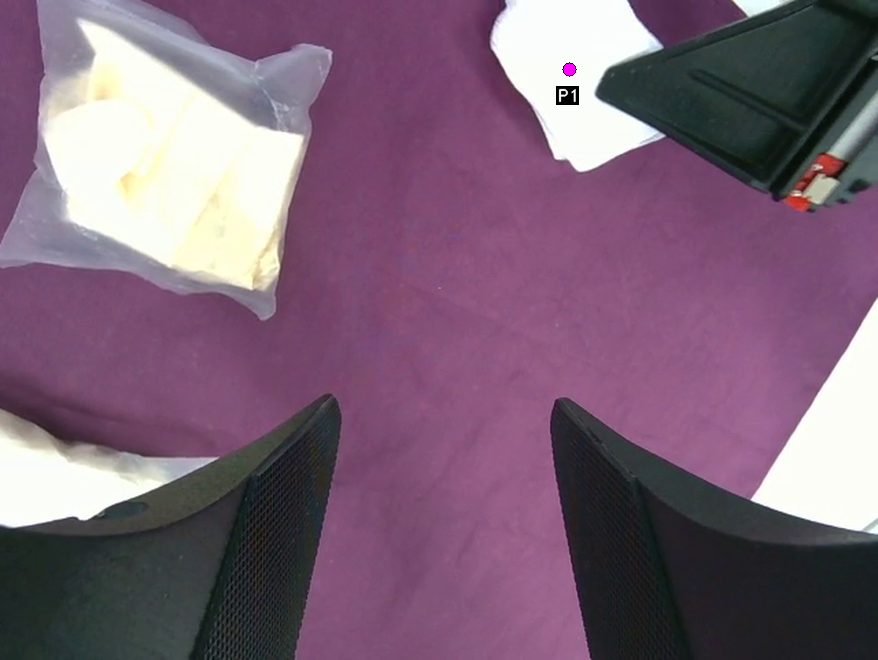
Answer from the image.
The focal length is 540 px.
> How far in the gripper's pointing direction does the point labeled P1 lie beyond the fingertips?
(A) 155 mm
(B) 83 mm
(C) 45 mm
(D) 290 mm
(A) 155 mm
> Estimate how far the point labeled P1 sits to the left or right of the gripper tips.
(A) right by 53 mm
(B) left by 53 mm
(A) right by 53 mm
